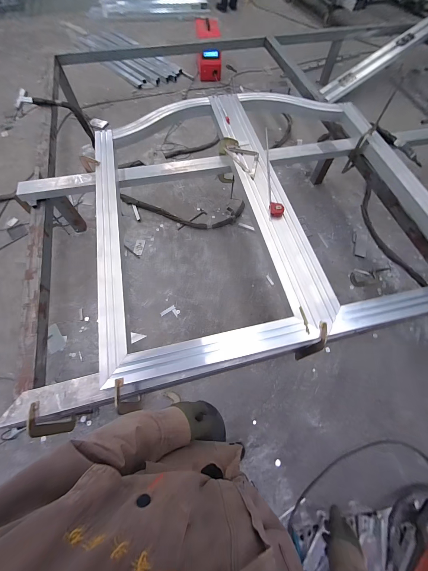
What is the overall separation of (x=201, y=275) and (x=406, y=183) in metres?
1.352

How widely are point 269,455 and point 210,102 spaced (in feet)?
7.196

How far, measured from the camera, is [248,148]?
4.536 feet

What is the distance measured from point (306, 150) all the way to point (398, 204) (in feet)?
2.149

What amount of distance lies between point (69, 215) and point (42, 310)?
89.3 cm

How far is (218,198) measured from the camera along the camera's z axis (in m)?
2.078

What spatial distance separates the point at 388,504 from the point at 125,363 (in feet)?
4.660

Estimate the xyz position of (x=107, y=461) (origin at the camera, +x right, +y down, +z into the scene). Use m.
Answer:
(-0.168, 0.278, 0.370)

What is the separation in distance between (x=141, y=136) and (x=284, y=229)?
1.195m

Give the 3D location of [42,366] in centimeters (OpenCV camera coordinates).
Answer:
(-75.3, 35.6, 102.9)

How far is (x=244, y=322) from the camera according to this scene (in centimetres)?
155.8

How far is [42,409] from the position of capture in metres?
0.835

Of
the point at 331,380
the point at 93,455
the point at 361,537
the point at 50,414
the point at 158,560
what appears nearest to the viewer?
the point at 158,560

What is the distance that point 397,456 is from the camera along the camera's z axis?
1196mm

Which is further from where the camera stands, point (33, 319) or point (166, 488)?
point (33, 319)

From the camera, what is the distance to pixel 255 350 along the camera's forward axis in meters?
0.898

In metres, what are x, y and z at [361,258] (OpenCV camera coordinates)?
(1.131, -0.207, 1.795)

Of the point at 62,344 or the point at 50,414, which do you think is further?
the point at 62,344

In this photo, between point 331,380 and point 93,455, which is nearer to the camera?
point 93,455

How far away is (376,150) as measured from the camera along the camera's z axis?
1.446 meters

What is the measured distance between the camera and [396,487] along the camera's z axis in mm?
1152

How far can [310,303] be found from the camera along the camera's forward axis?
959 millimetres

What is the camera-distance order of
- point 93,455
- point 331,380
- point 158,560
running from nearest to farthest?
point 158,560 → point 93,455 → point 331,380
